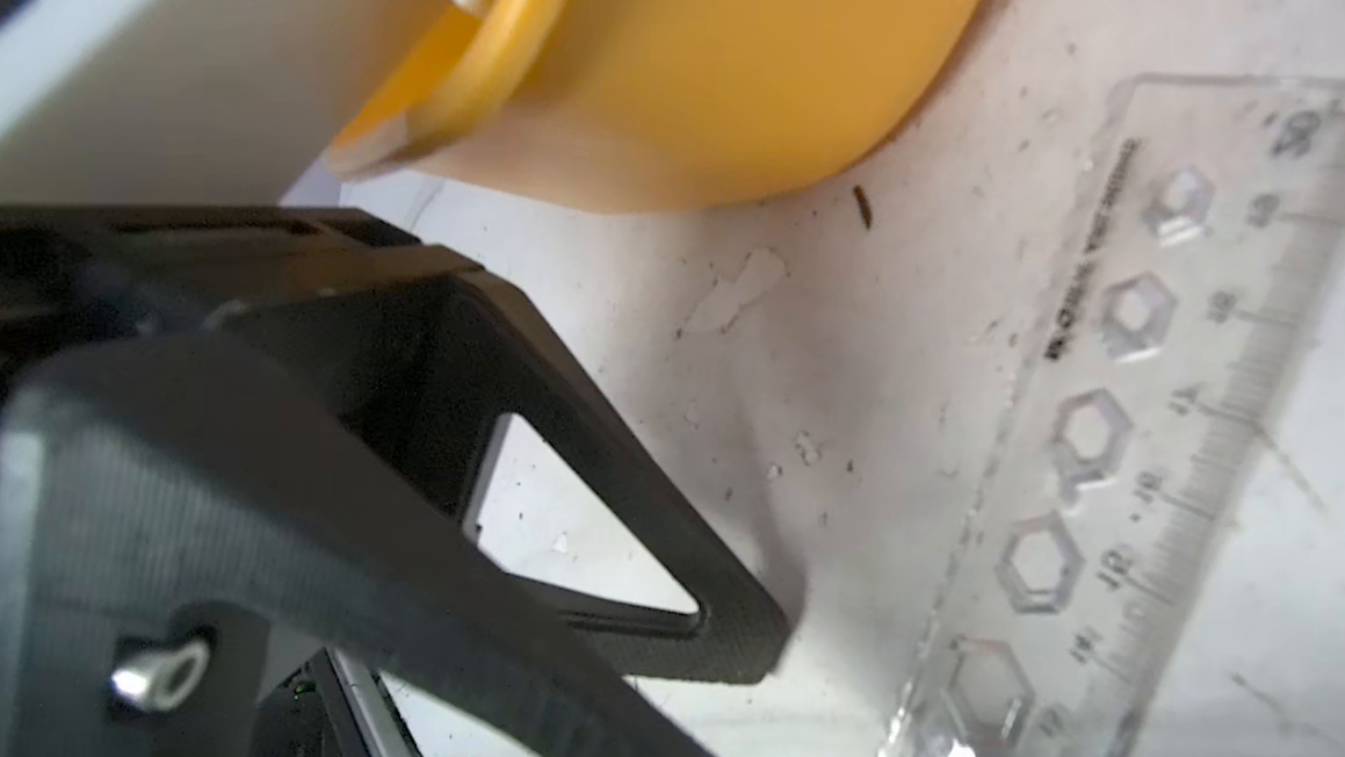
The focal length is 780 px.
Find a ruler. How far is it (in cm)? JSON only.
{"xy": [1228, 171], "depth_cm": 8.9}
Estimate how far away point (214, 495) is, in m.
0.070
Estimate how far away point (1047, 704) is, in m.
0.102
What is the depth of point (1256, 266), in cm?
8.6
